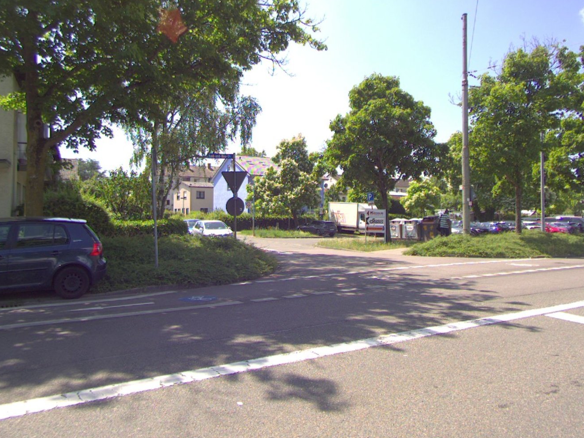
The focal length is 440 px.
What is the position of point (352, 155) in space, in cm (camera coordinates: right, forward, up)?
(336, 2475, 345)

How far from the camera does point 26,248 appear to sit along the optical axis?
304 inches

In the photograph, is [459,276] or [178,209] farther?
[178,209]

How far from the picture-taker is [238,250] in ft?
41.1

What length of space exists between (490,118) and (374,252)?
33.0 ft

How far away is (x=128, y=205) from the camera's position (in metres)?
22.3

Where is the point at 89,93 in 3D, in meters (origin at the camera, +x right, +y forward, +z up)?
(-4.67, 9.70, 2.78)

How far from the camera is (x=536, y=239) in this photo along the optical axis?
2132cm

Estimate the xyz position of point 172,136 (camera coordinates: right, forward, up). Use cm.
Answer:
(-467, 1675, 310)

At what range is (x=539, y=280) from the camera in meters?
10.1

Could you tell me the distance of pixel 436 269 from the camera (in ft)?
40.2

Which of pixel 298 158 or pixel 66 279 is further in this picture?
pixel 298 158

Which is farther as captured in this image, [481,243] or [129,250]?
[481,243]

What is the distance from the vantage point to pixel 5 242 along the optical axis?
7.49 meters

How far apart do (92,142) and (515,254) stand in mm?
15953

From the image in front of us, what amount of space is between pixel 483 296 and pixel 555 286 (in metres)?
2.25

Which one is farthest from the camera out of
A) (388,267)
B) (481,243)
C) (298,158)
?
(298,158)

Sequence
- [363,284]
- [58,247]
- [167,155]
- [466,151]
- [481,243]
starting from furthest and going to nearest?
[466,151] → [481,243] → [167,155] → [363,284] → [58,247]

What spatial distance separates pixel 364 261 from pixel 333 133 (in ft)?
45.8

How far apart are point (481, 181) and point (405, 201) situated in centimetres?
1257

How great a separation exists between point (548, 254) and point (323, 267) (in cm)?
1095

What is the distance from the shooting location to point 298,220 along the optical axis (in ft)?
169

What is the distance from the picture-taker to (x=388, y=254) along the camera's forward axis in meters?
17.6
